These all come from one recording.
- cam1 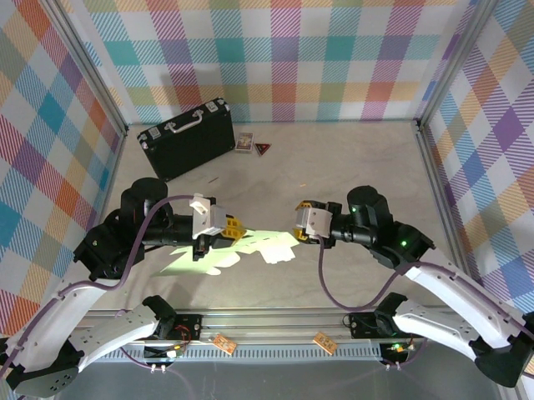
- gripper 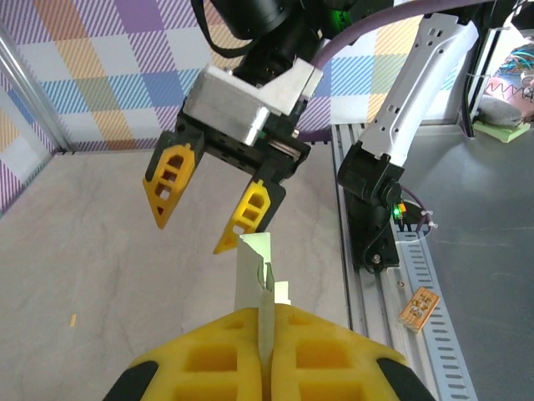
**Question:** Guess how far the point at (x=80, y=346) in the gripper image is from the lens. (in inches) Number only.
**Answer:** 18.6

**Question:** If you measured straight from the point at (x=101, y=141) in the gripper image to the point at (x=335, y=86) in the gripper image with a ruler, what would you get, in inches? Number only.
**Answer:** 25.5

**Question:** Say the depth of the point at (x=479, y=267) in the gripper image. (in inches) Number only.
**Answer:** 19.3

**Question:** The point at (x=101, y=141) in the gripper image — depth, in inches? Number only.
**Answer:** 36.0

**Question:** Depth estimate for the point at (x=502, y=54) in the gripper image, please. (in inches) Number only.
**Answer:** 26.3

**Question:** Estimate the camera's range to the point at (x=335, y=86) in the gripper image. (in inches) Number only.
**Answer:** 29.2

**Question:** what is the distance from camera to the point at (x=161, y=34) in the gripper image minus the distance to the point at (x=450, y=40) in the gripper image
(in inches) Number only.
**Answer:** 11.8

